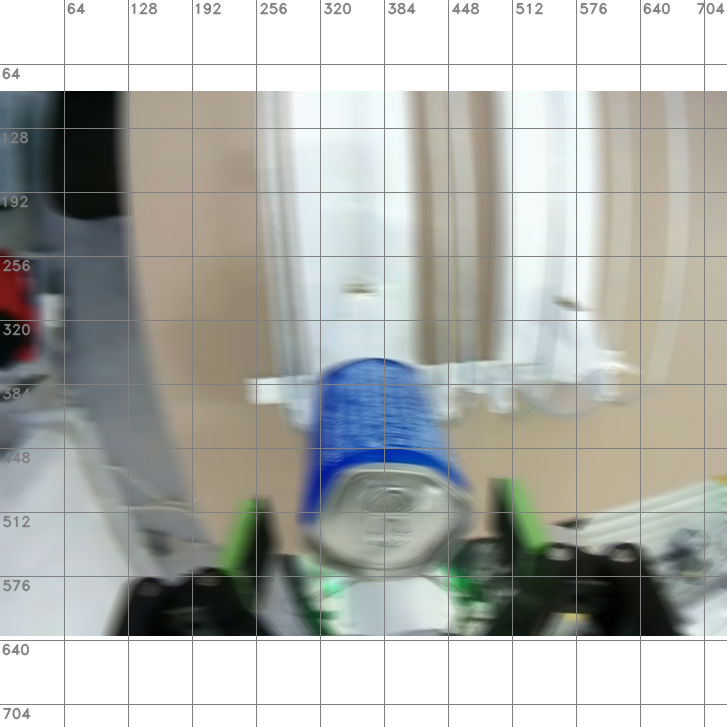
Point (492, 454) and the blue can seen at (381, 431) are 18.8 cm apart.
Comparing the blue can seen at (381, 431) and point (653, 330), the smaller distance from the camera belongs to the blue can seen at (381, 431).
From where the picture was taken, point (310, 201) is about 20.0 cm away.
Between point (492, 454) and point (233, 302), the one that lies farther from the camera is point (492, 454).
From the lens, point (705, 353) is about 26.6 cm away.
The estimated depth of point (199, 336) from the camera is 23.1 cm.
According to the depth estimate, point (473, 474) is 29.2 cm from the camera.
